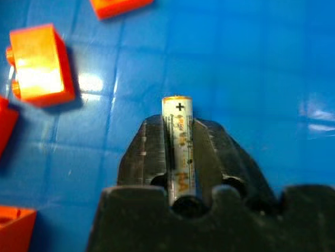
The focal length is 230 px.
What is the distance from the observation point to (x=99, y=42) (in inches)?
4.37

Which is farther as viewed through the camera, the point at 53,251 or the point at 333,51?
the point at 333,51

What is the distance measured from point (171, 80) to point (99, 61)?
0.035m

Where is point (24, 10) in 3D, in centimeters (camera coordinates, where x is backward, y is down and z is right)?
(-10.9, -5.6, -6.9)

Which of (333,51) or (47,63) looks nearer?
(47,63)

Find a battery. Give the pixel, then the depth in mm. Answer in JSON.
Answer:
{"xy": [178, 138], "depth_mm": 106}

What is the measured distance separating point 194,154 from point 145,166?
0.043 metres

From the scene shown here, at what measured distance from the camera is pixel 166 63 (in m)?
0.112

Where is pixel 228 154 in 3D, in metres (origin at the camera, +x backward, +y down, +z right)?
(-0.075, 0.009, 0.019)

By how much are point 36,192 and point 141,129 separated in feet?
0.172

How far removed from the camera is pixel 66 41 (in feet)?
0.360

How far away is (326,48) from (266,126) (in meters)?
0.057

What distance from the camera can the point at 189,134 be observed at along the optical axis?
108 mm

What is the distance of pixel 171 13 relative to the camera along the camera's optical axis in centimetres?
11.8

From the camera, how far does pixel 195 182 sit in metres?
0.103

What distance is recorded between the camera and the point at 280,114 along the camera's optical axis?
0.116m

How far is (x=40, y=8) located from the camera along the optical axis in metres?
0.110
